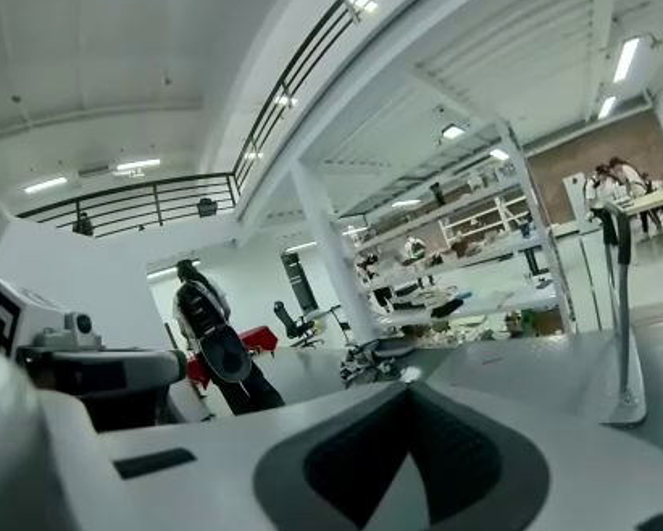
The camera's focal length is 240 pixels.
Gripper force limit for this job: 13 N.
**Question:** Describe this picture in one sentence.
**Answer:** A tilted wide-angle view of a large white indoor workspace, with a person wearing something large and dark on their back, cluttered shelves, an upper level with dark railings, and a few people in the background.

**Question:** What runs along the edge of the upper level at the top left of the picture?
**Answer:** A dark metal railing

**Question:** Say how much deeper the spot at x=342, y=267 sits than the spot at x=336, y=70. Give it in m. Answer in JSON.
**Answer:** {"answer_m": 0.89}

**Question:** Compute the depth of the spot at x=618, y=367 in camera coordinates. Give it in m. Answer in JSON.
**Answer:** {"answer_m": 0.49}

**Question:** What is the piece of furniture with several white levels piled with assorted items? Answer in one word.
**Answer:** Shelves

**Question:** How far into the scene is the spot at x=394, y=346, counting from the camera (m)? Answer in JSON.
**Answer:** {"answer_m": 2.32}

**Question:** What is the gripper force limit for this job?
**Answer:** 13 N

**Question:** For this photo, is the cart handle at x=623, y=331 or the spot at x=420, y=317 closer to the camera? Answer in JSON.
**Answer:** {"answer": "cart handle at x=623, y=331"}

